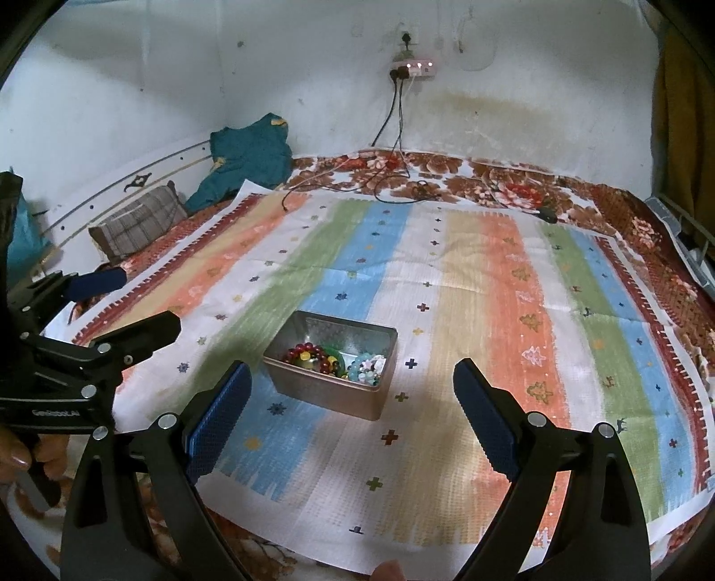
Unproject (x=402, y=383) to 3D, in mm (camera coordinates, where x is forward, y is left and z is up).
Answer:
(331, -58, -116)

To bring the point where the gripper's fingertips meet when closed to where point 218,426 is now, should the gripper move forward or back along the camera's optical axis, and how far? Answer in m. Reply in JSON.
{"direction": "back", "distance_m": 0.052}

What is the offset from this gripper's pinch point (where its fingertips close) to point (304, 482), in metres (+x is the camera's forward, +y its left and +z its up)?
(0.096, 0.054, -0.156)

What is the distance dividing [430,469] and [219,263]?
59.2 cm

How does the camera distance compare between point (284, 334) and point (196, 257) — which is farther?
point (196, 257)

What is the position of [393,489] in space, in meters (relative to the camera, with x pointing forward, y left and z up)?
(0.219, -0.036, -0.194)

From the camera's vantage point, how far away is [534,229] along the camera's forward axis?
2.083ft

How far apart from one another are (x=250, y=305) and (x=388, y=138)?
917 mm

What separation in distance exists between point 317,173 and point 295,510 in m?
1.07

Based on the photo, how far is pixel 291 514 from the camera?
19.4 cm

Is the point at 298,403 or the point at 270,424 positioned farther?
the point at 298,403

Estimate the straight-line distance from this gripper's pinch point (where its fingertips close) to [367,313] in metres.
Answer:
0.31

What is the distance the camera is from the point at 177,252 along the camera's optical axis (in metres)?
0.67

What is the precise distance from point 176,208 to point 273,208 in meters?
0.41

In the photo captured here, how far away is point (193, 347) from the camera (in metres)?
0.39

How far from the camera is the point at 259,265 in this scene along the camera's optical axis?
1.873ft

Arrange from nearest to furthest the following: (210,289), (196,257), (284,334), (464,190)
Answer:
(284,334)
(210,289)
(196,257)
(464,190)

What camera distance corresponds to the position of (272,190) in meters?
0.96

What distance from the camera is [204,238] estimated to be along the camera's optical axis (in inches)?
28.22

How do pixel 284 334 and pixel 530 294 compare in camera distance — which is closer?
pixel 284 334

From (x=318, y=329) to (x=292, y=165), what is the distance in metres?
0.98

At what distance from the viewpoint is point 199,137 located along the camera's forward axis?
1013 millimetres

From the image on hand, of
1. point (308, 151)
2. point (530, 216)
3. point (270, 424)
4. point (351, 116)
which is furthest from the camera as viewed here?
point (308, 151)

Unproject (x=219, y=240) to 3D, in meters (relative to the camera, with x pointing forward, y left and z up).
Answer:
(0.699, 0.389, 0.146)

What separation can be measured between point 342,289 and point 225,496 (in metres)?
0.38

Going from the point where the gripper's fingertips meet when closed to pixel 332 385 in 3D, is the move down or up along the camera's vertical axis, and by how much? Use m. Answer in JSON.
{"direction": "down", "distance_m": 0.060}

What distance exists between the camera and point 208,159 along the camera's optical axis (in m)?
1.08
